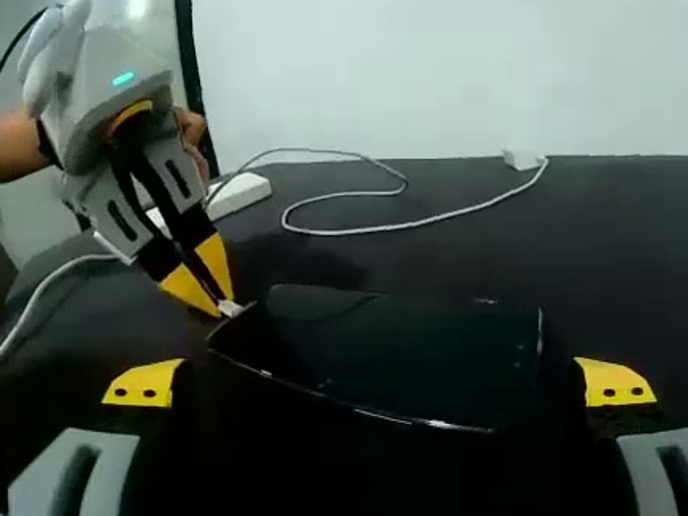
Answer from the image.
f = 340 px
Query: Compare the depth of point (321, 324) and point (566, 362); which is closer to the camera?
Result: point (566, 362)
Query: Could you tell me how far apart point (480, 118) and point (359, 94) really are? Answer in centimeters. Round it.
Result: roughly 25 cm
Query: Which sits closer to the camera, point (598, 372) or point (359, 94), in this frame?
Result: point (598, 372)
Query: please estimate depth for point (458, 183)
Answer in centimeters. Round it.
Result: roughly 38 cm
Query: what depth is point (480, 118) at
Answer in centimeters. Round it.
Result: roughly 47 cm
Query: How far from point (458, 183) is point (598, 372)? Answer in centimeters. Round it.
Result: roughly 33 cm
Query: Range to point (210, 319)? Answer in centimeters. Round it.
Result: roughly 20 cm
Query: Calculate the distance from point (321, 324) to point (566, 362). Answer in centimeters. Round it.
Result: roughly 12 cm
